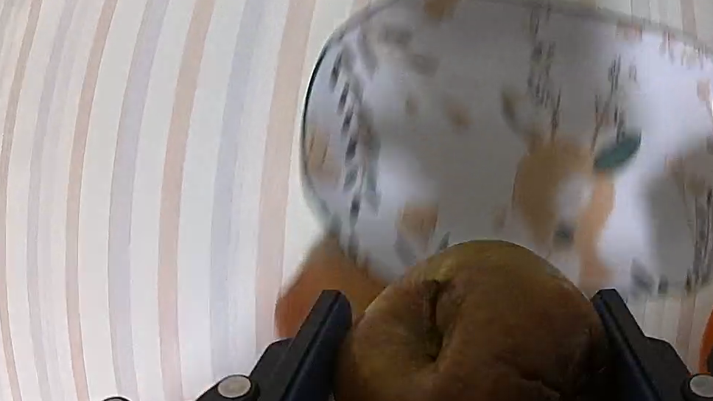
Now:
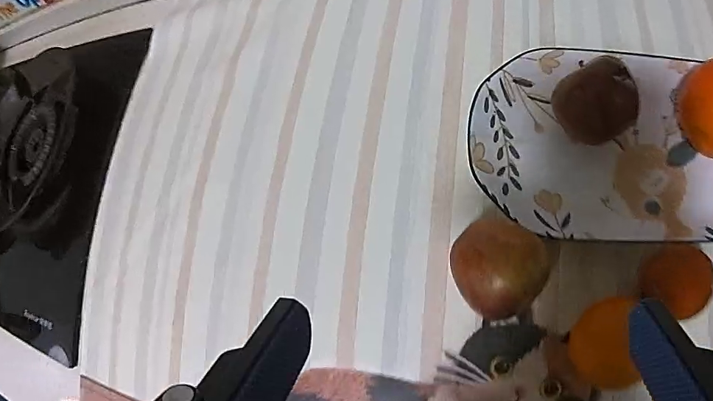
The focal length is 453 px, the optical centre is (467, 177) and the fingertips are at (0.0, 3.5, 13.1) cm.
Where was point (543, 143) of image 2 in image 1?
[416, 132]
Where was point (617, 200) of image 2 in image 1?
[517, 220]
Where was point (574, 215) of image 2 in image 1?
[454, 239]
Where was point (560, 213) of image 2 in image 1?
[434, 237]
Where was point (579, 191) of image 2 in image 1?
[463, 202]
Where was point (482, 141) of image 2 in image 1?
[325, 132]
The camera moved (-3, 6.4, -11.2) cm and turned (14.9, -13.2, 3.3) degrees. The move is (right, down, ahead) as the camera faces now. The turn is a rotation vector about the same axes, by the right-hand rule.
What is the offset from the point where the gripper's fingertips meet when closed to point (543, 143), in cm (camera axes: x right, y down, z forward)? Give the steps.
In image 1: (416, 132)
Lens distortion: small
Corrected for the turn = (416, 132) rotated by (-14.9, 13.2, -3.3) degrees = (522, 251)
Disparity in y = 251 - 143 = 108 px
Pixels from centre = 251 - 177 = 74 px
Depth = (focal length * move down - pixels from centre * move ahead) / disparity = (453 * 6.4 - 74 * (-11.2)) / 108 = (2899.2 - (-828.8)) / 108 = 3728 / 108 = 34.5 cm
Right of the camera = (x - centre x) * depth / focal length = (543 - 467) * 34.5 / 453 = 5.8 cm
Down from the camera = (y - centre y) * depth / focal length = (143 - 177) * 34.5 / 453 = -2.6 cm
Offset = (right, down, depth) - fingertips = (5.8, -2.6, 34.5) - (0.0, 3.5, 13.1) = (5.8, -6.1, 21.4) cm
Between the fingers? no
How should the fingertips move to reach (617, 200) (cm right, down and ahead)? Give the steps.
In image 1: (517, 220)
Lens distortion: small
Corrected for the turn = (517, 220) rotated by (-14.9, 13.2, -3.3) degrees = (641, 345)
Disparity in y = 345 - 200 = 145 px
Pixels from centre = 345 - 177 = 168 px
Depth = (focal length * move down - pixels from centre * move ahead) / disparity = (453 * 6.4 - 168 * (-11.2)) / 145 = (2899.2 - (-1881.6)) / 145 = 4780.8 / 145 = 33.0 cm
Right of the camera ≈ 11.4 cm
Down from the camera ≈ 1.8 cm
Offset = (right, down, depth) - fingertips = (11.4, 1.8, 33.0) - (0.0, 3.5, 13.1) = (11.4, -1.7, 19.9) cm
Between the fingers? no
